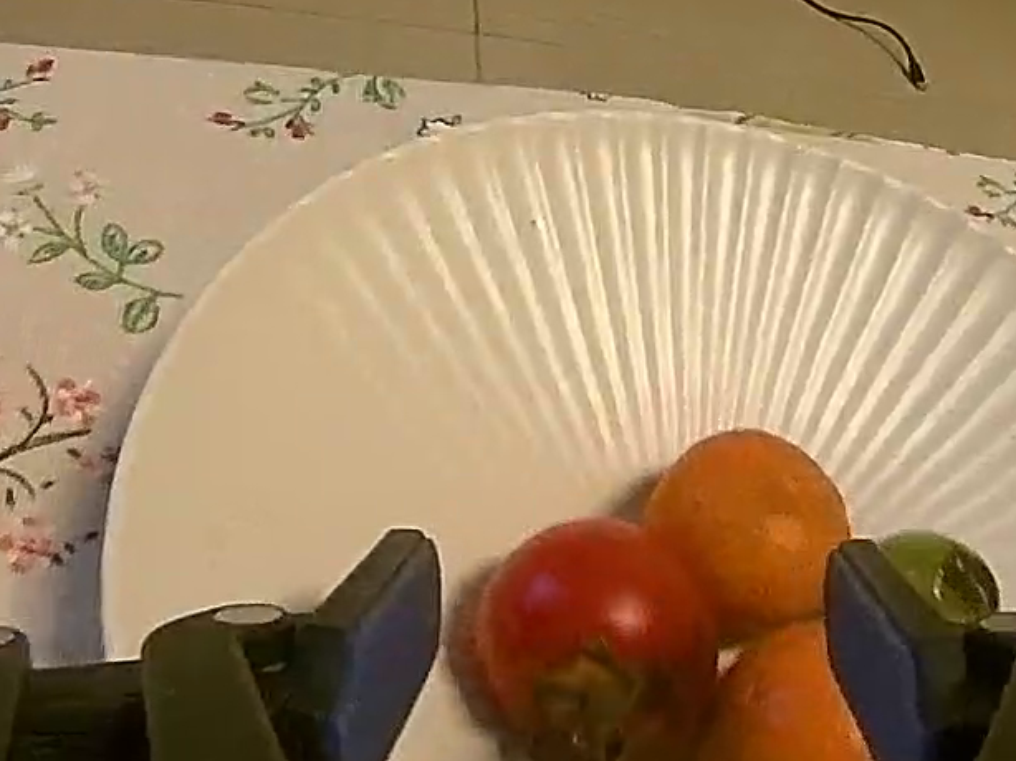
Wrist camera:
Which way would a fan aimed from the red tomato seen at column 589, row 632 at the tan round fruit seen at column 783, row 758 push the air, left or right as seen by the camera?
=> right
Sweeping a vertical line from the image's left edge toward its right, would it reach the red tomato seen at column 589, row 632 before the tan round fruit seen at column 783, row 758?
=> yes
